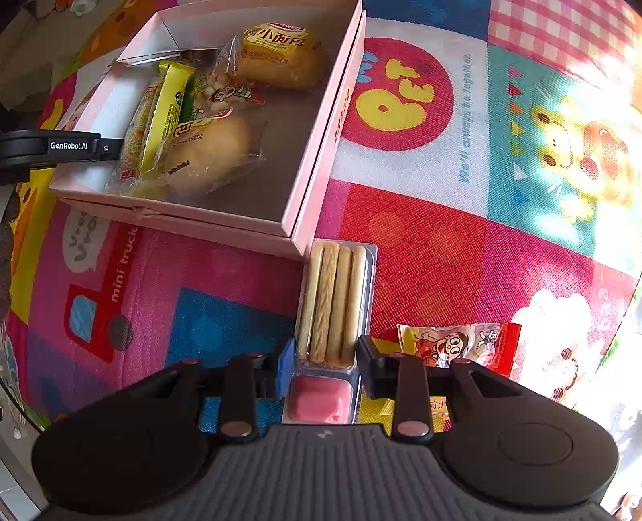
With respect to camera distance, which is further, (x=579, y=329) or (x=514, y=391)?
(x=579, y=329)

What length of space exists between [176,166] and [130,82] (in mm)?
157

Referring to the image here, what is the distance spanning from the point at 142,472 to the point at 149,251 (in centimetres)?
19.1

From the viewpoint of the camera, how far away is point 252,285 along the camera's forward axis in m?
0.19

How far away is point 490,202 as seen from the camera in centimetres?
18.9

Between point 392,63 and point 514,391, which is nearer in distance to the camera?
point 514,391

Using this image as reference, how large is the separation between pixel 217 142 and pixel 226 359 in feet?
0.43

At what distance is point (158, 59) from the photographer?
0.18m

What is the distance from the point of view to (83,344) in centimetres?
18.3

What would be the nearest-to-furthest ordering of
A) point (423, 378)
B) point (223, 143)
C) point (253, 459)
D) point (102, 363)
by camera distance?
point (253, 459)
point (423, 378)
point (223, 143)
point (102, 363)

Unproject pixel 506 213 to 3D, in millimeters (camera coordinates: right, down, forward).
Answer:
(127, -41, 188)

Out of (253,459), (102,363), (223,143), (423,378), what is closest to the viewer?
(253,459)

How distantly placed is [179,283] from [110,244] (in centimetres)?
8.0

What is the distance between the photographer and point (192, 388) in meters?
0.07

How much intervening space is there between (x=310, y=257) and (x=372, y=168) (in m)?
0.09

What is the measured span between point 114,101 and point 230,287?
0.19m

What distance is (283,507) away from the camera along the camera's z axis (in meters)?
0.04

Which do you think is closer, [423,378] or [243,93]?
[423,378]

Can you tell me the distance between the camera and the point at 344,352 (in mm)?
134

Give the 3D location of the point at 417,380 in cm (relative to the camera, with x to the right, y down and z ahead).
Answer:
(2.4, 3.1, 7.8)

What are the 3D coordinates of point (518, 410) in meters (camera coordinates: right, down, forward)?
(0.045, 0.033, 0.056)

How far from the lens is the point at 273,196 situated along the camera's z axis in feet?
0.61

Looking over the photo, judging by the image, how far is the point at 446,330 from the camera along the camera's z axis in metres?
0.17
